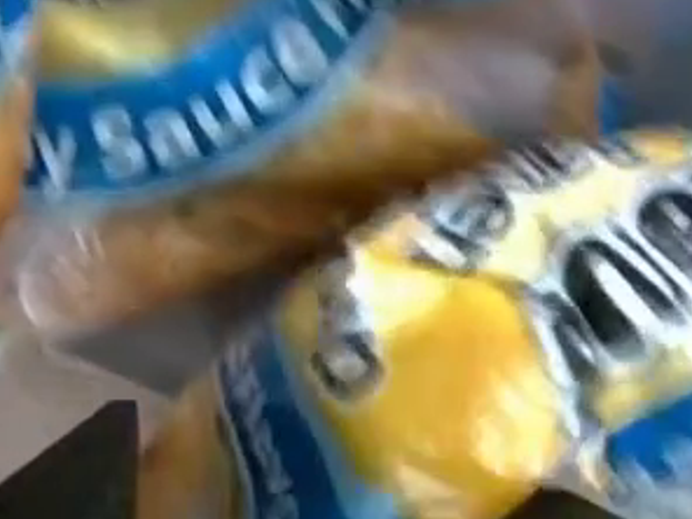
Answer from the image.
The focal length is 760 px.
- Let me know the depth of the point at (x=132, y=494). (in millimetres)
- 92 mm
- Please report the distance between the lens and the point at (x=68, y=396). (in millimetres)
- 174 mm
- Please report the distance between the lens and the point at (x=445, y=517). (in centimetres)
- 7.5 cm
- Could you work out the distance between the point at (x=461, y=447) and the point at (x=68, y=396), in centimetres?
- 12.6 cm
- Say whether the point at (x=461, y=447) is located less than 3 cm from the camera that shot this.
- nope
